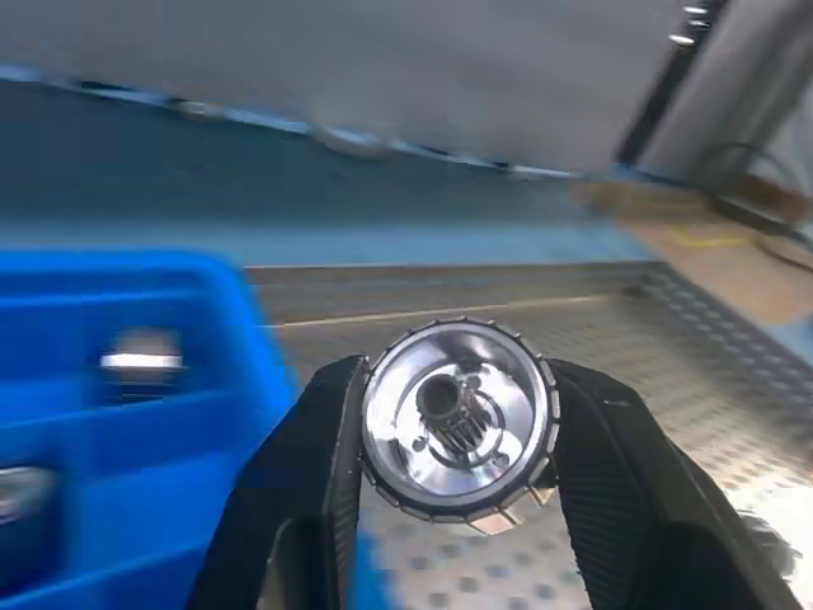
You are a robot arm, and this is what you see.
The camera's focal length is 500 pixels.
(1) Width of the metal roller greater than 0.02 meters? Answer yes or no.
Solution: yes
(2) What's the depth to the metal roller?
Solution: about 0.092 meters
